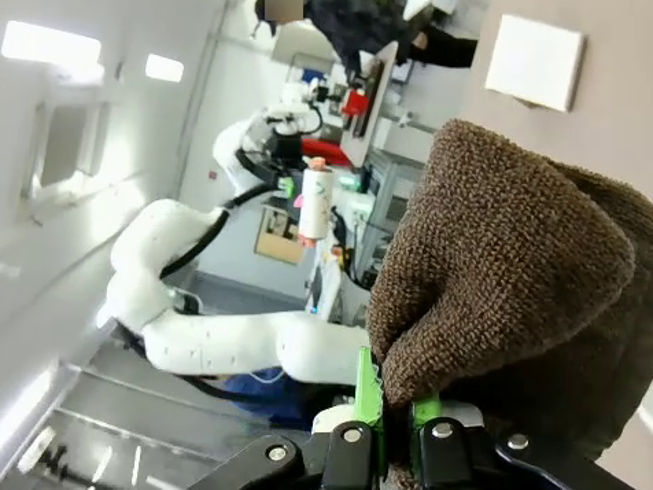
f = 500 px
Looking through the camera, the spot at pixel (131,460) is about 3.30 metres away.
Ranking the spot at pixel (37,221) and the spot at pixel (580,463) by depth, the farther comes out as the spot at pixel (37,221).
In this image, the depth of the spot at pixel (15,4) is roughly 1.84 metres.
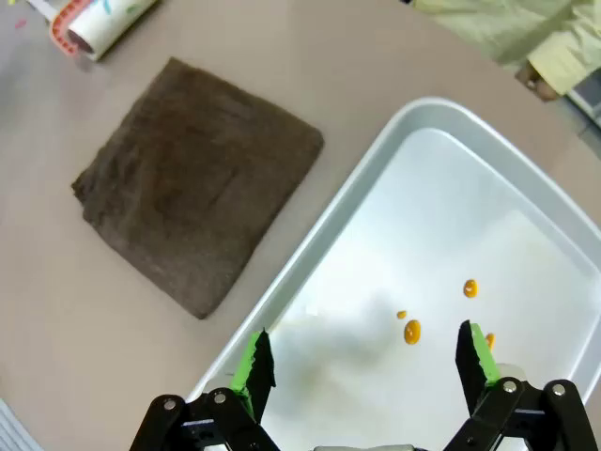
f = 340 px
Looking through the camera, the spot at pixel (57,245) is about 0.25 metres away.
In this image, the depth of the spot at pixel (429,101) is roughly 0.24 metres.
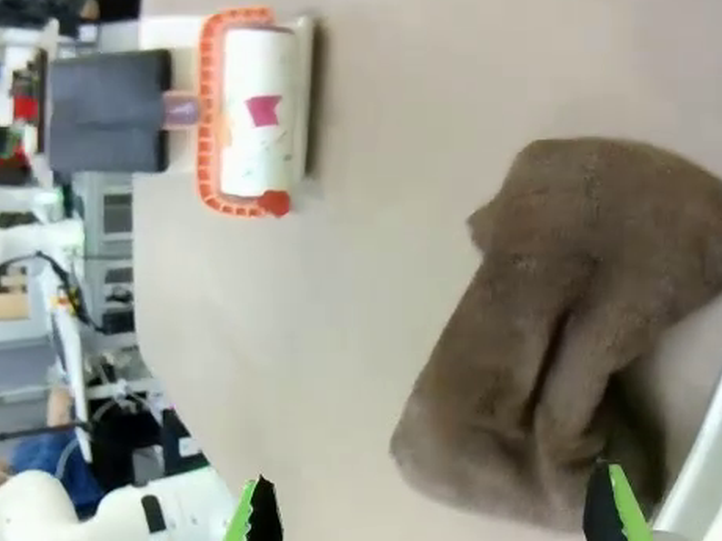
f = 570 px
Looking through the camera, the spot at pixel (280,190) is about 0.35 metres away.
In this image, the depth of the spot at pixel (190,320) is roughly 0.59 metres.
